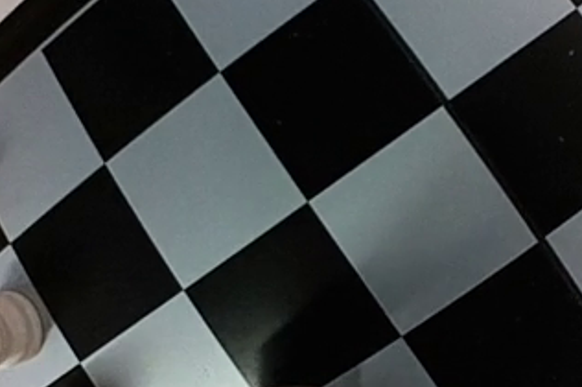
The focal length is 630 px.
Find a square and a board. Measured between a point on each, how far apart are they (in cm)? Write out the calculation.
Square: pixel (199, 175), depth ≈ 12.5 cm
Board: pixel (413, 115), depth ≈ 11.9 cm
Offset across the image ≈ 4.4 cm
Depth offset = 12.5 − 11.9 = 0.6 cm
Total distance = √(offset across the image² + depth offset²) = √(4.4² + 0.6²) = 4.4 cm
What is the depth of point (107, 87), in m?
0.129
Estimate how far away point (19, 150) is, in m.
0.132
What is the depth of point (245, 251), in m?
0.123
